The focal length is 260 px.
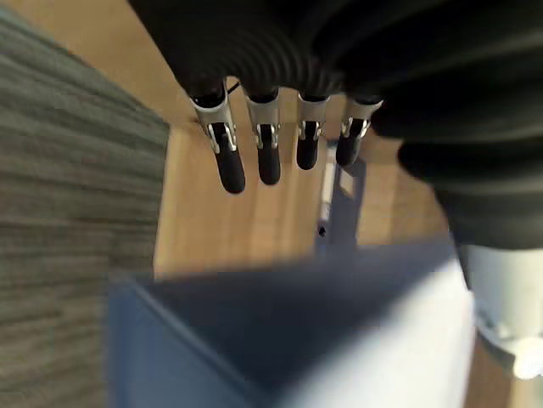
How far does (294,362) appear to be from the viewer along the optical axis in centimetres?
7.6

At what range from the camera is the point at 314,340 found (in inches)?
3.27

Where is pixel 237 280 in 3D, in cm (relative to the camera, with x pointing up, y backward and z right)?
(-2.3, -9.9, -1.5)

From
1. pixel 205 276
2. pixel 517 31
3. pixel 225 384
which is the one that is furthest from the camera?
pixel 205 276

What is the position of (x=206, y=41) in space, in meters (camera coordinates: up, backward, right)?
(0.050, -0.075, -0.020)

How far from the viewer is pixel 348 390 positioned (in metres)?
0.078

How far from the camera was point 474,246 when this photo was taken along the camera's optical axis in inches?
3.25

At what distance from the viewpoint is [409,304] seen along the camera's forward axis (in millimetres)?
107

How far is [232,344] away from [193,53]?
3.45 inches

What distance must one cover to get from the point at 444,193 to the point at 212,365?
7.9cm

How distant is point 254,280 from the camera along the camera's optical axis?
10.1 centimetres

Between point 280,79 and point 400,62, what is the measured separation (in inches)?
1.67

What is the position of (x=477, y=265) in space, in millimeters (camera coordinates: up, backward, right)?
(-15, -88, 66)

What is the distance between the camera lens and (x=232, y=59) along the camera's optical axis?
0.080 m

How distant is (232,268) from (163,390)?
46mm

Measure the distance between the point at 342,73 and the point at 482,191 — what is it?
4.2cm

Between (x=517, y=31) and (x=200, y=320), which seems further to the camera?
(x=200, y=320)

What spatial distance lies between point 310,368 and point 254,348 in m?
0.017

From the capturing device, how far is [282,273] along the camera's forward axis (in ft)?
0.353

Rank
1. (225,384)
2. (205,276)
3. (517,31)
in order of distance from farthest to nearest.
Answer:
(205,276) → (225,384) → (517,31)

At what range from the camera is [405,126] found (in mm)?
61

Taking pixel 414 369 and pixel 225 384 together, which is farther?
pixel 414 369

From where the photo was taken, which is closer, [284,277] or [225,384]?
[225,384]
